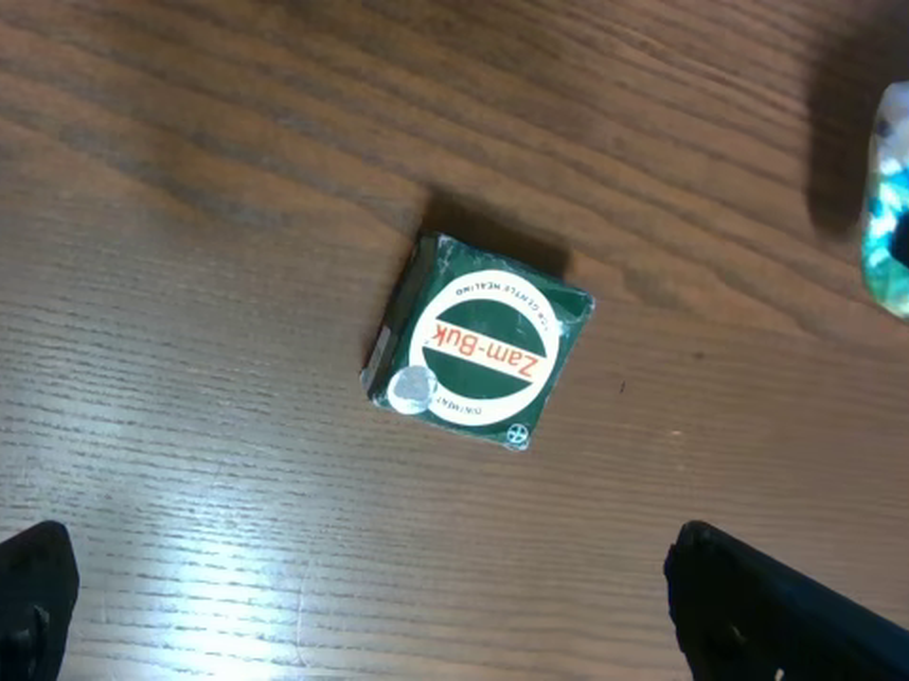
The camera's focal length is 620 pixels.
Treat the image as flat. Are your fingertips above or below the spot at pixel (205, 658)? above
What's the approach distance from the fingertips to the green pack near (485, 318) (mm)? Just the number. 121
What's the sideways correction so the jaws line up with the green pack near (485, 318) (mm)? right: 41
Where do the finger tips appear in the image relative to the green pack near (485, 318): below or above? below
